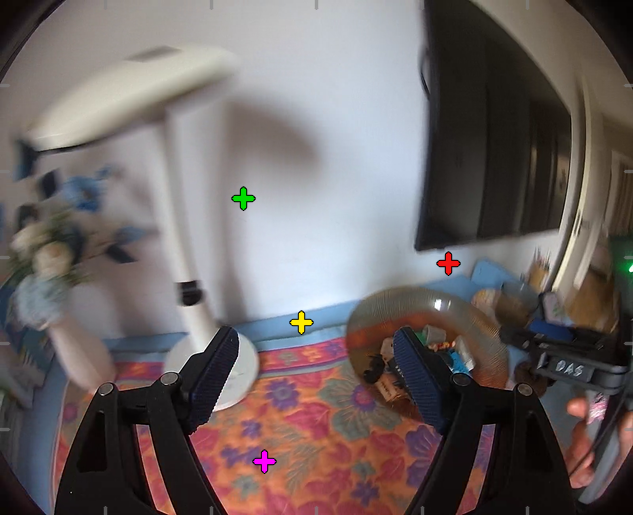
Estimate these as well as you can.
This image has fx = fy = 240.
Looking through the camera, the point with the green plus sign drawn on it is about thirty-five centimetres away.
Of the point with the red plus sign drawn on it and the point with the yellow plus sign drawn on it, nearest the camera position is the point with the yellow plus sign drawn on it.
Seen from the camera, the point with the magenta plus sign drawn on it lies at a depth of twenty-two centimetres.
